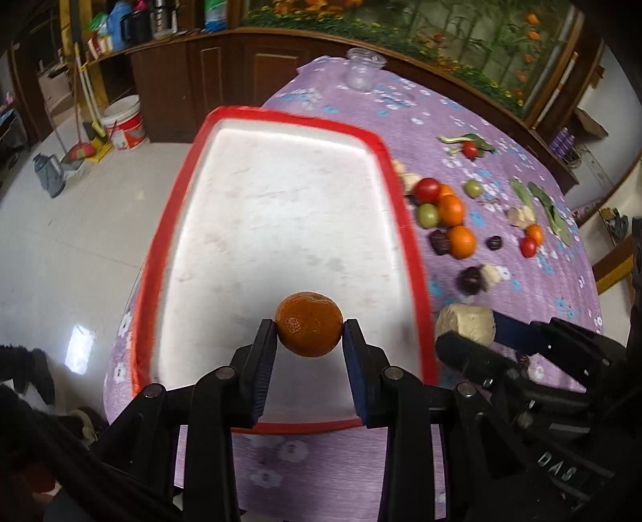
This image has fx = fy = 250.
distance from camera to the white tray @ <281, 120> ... 25.6 centimetres
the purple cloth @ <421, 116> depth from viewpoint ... 40.9 centimetres
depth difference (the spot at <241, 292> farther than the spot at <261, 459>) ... 5.3 centimetres
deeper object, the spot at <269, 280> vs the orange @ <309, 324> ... the spot at <269, 280>
